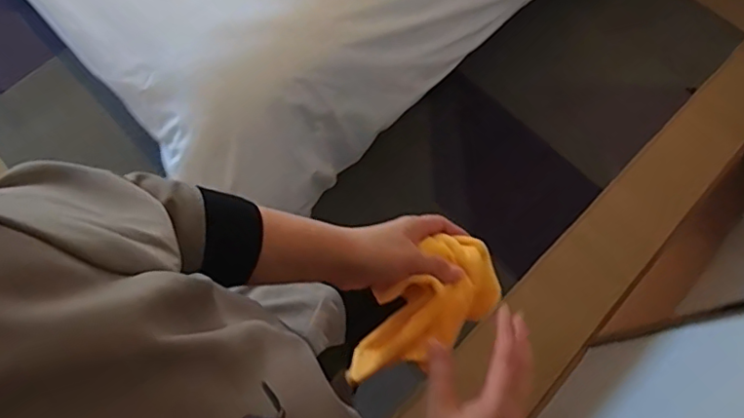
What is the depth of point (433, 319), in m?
0.49
